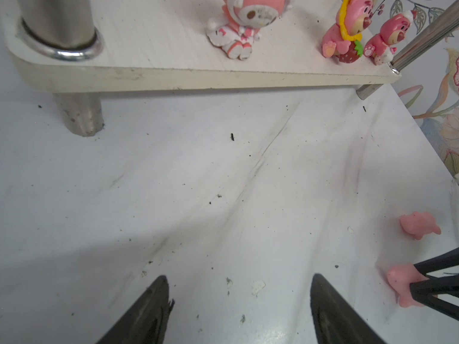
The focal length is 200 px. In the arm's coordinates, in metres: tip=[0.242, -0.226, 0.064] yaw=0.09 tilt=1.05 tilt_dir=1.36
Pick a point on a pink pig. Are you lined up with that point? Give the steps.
Pink pig: at (418, 223)
Spot straight below the gripper: (201, 290)
Gap right in the image ~ 0.287 m
Gap up in the image ~ 0.072 m
Image right, in the arm's axes = (cos(yaw), sin(yaw)) = (cos(0.09), sin(0.09)) = (0.996, 0.090)
Image up, in the arm's axes = (-sin(yaw), cos(yaw)) = (-0.090, 0.996)
Move = gap right * image right + gap up * image up = 0.287 * (0.996, 0.090) + 0.072 * (-0.090, 0.996) = (0.279, 0.098) m
Goal = tip + move = (0.242, -0.226) + (0.279, 0.098) = (0.521, -0.128) m
Length of the move = sqrt(0.279**2 + 0.098**2) = 0.296 m
Lined up (within 0.02 m)? 0.296 >= 0.02, so no
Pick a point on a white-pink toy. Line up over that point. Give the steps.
White-pink toy: at (248, 14)
Spot straight below the gripper: (201, 290)
Gap right in the image ~ -0.015 m, ignoring height (the point only appears right of the landing spot because of the viewpoint)
Gap up in the image ~ 0.134 m
Image right, in the arm's axes = (cos(yaw), sin(yaw)) = (cos(0.09), sin(0.09)) = (0.996, 0.090)
Image up, in the arm's axes = (-sin(yaw), cos(yaw)) = (-0.090, 0.996)
Move = gap right * image right + gap up * image up = -0.015 * (0.996, 0.090) + 0.134 * (-0.090, 0.996) = (-0.027, 0.132) m
Goal = tip + move = (0.242, -0.226) + (-0.027, 0.132) = (0.215, -0.094) m
Length of the move = sqrt((-0.027)**2 + 0.132**2) = 0.135 m
Lined up to begin with (within 0.02 m)? 0.135 >= 0.02, so no
